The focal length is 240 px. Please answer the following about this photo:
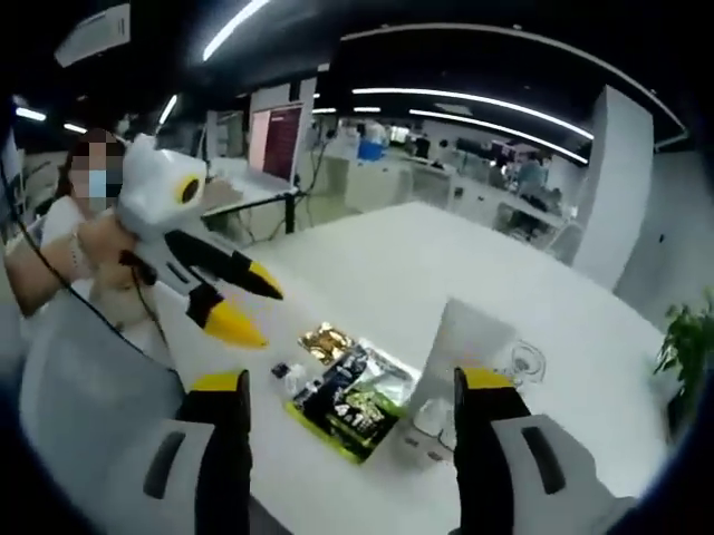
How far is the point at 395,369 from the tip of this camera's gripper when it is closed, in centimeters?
20.7

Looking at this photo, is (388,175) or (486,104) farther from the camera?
(486,104)

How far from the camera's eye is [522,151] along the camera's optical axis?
133.53 inches

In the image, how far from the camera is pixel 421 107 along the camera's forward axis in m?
4.160

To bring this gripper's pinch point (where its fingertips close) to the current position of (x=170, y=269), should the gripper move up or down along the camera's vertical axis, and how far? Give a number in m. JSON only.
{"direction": "up", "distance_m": 0.055}

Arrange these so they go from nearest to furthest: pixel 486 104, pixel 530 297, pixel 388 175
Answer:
pixel 530 297, pixel 388 175, pixel 486 104

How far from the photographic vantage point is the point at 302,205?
324.3 centimetres

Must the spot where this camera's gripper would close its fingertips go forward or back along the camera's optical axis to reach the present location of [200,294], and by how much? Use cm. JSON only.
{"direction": "forward", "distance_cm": 2.8}

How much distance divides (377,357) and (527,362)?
0.738ft

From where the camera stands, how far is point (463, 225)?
0.923 m

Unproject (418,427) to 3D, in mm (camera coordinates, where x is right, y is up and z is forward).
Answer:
(55, -135, 162)

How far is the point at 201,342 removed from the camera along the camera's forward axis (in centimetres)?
30.3

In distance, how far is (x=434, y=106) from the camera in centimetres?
400.8

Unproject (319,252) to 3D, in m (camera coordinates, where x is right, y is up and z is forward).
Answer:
(-0.085, 0.041, 0.592)

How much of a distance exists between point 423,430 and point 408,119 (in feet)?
18.995

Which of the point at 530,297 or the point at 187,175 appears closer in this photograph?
the point at 187,175

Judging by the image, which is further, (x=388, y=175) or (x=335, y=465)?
(x=388, y=175)

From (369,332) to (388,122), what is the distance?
18.133 ft

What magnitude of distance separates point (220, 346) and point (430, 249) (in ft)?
1.954

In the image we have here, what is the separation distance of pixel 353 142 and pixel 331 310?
3.203 m

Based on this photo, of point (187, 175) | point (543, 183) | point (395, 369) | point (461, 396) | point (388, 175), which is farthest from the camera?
point (543, 183)

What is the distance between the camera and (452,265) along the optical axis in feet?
1.958

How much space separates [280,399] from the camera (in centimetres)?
25.2

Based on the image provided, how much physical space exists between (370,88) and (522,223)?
3.969 metres

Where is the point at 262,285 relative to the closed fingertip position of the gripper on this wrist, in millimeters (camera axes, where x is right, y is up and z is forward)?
(-104, 38, 102)

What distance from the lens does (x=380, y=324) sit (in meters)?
0.390

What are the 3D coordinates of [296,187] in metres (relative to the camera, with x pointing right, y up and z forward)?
(-0.160, 0.226, 0.621)
